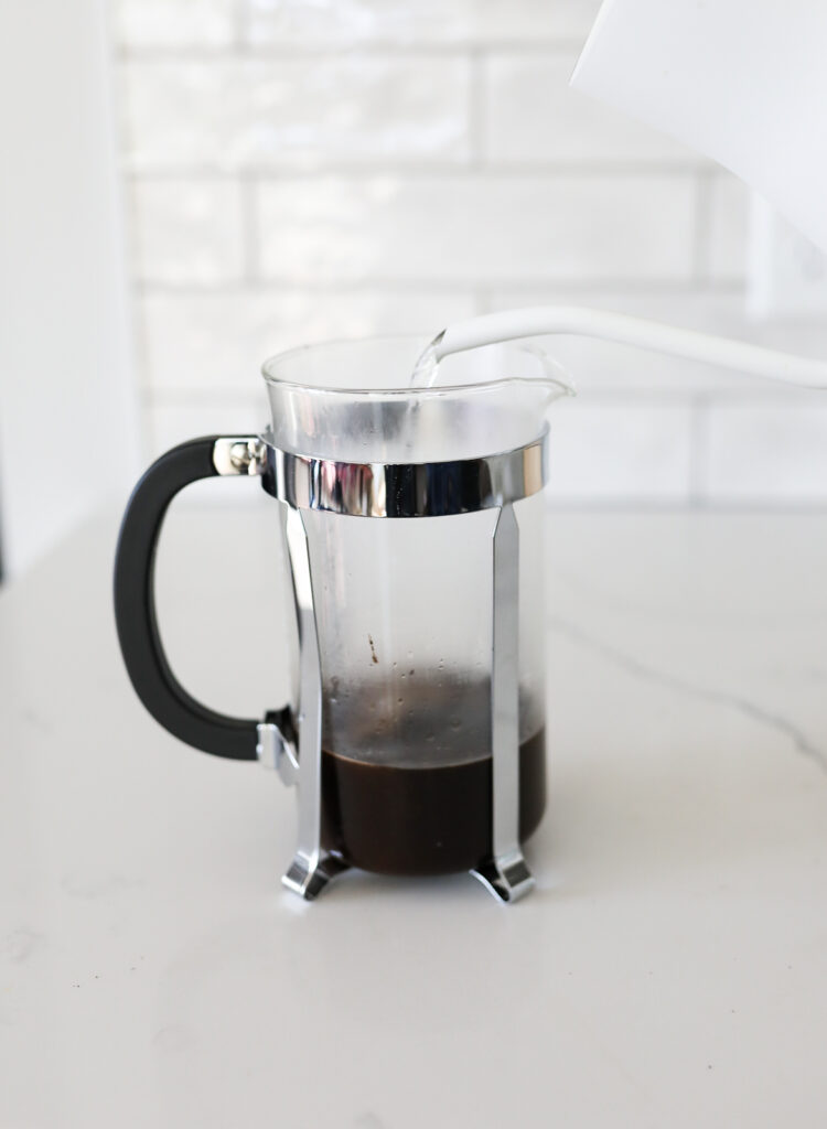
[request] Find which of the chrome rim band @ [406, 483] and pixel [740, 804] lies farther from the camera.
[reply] Pixel [740, 804], I'd say.
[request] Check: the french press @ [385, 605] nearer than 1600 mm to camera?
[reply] yes
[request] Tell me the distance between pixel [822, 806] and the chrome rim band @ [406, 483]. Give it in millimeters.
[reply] That's roughly 223 mm.
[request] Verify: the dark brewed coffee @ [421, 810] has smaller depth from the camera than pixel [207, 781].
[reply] yes
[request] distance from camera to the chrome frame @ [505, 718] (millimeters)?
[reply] The camera is 635 mm from the chrome frame @ [505, 718].
